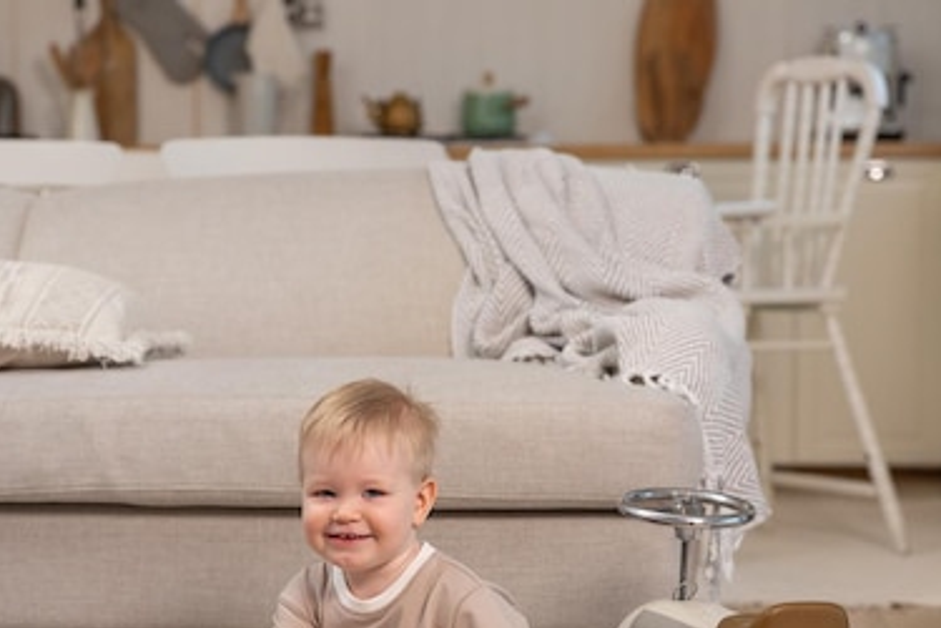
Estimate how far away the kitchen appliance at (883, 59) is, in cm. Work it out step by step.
Edge pixels: (858, 20), (890, 138)
True size ≈ 35.1 cm
Size in pixels = √((890 - 858)² + (138 - 20)²) = 122 px
Focal length ≈ 2180 px
Depth = focal length · true size / size in pixels = 2180 · 35.1 / 122 = 627.2 cm
